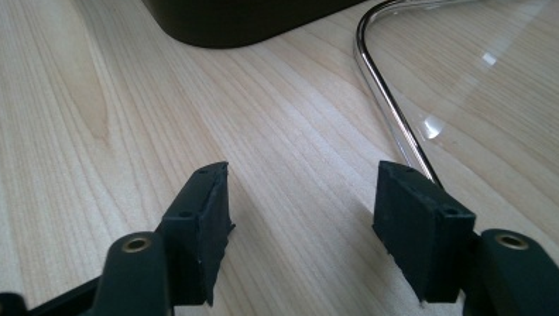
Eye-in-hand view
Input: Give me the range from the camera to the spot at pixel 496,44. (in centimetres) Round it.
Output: 16 centimetres.
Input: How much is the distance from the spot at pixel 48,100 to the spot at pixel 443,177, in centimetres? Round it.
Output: 17 centimetres.
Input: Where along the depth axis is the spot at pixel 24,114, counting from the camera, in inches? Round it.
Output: 5 inches.
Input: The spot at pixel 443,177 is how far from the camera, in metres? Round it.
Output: 0.12 metres.
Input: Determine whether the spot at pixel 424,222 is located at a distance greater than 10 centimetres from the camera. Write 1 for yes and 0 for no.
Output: 0
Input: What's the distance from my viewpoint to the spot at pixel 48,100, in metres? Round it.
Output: 0.14 metres.
